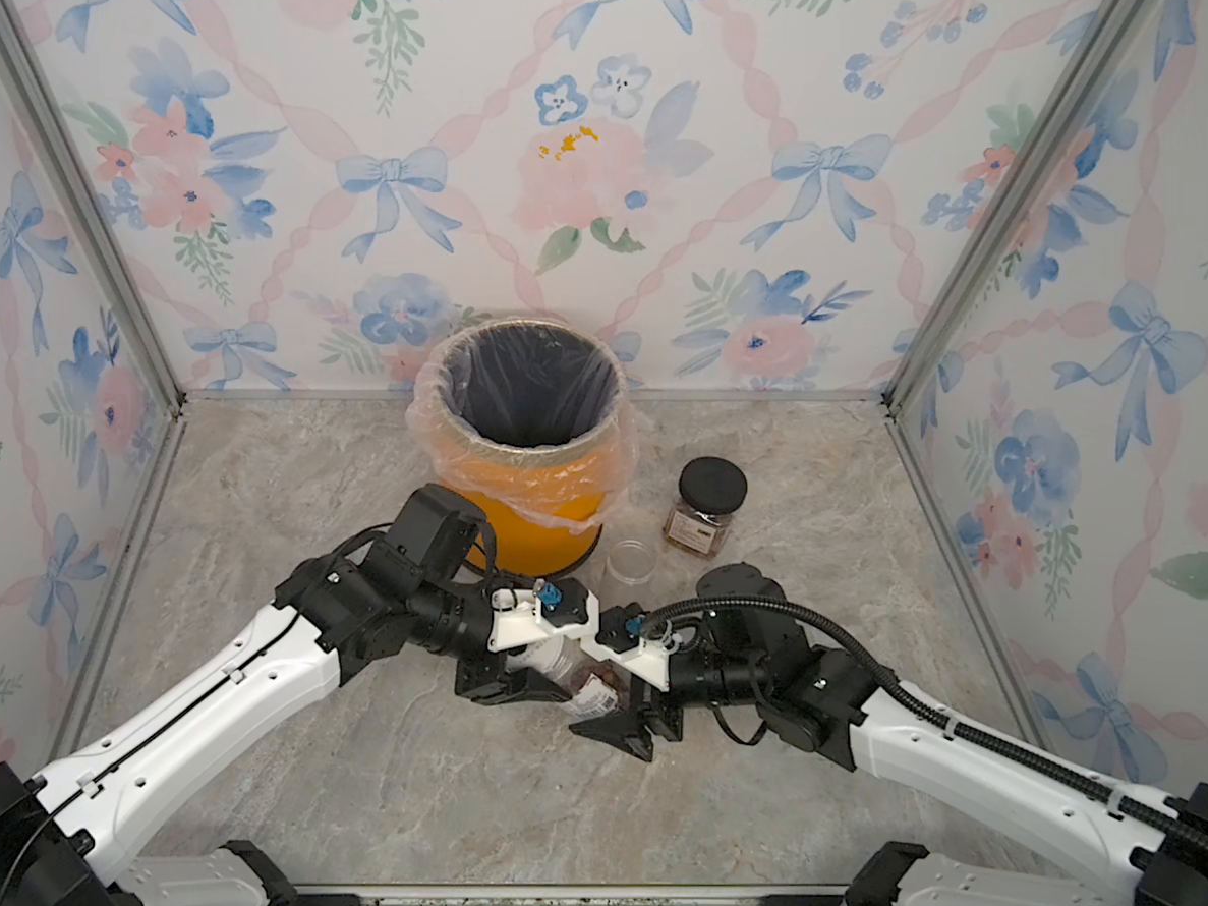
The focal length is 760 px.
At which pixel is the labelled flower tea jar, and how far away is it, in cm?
(712, 485), 99.2 cm
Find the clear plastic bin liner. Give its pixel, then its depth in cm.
(499, 408), 102.9 cm
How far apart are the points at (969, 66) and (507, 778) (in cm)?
97.2
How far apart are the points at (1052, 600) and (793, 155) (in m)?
0.639
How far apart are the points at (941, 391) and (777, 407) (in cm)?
24.2
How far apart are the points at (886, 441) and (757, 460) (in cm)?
21.5
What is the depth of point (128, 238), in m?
1.040
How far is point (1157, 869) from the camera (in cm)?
42.0
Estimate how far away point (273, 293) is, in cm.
111.9
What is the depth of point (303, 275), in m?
1.096
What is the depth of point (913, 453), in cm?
122.4
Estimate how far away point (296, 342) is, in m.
1.189
